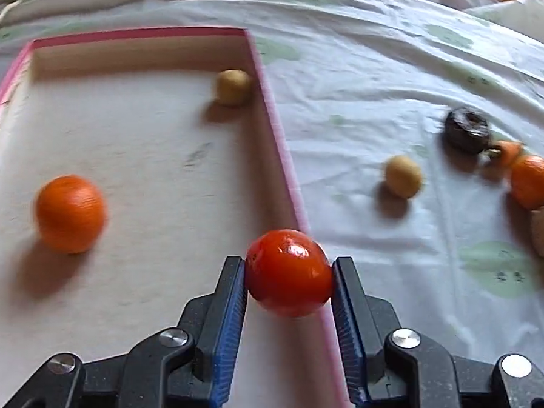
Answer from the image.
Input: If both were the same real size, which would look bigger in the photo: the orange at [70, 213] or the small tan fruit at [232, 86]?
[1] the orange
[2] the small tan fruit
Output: [1] the orange
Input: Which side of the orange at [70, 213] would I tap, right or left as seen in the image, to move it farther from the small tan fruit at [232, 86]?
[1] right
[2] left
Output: [1] right
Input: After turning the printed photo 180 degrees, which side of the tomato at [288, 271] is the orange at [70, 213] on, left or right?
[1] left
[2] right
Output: [2] right
